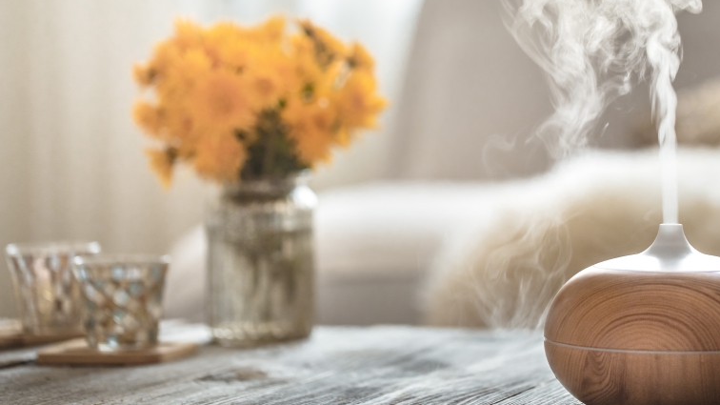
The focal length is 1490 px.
Prompt: Is the glass mason jar vase small enough across to fit a 20 cm opening?
1. No 2. Yes
Response: 2

Prompt: gripper aperture needed for the faceted glass votive at (122, 299)?
1. 10.4 cm 2. 6.6 cm 3. 4.2 cm
Response: 2

Prompt: how long the glass mason jar vase is?
1. 18.9 cm 2. 12.7 cm
Response: 2

Prompt: The yellow flower bouquet: how long?
1. 9.1 cm 2. 18.6 cm 3. 4.4 cm 4. 38.2 cm
Response: 2

Prompt: Whats the length of the wooden coaster at (113, 357)
1. 53.8 cm 2. 24.5 cm 3. 11.2 cm 4. 117.8 cm
Response: 3

Prompt: Work out how far the wooden coaster at (113, 357) is from the camera's viewpoint.
1. 21.4 cm 2. 227.5 cm 3. 103.5 cm 4. 47.0 cm
Response: 3

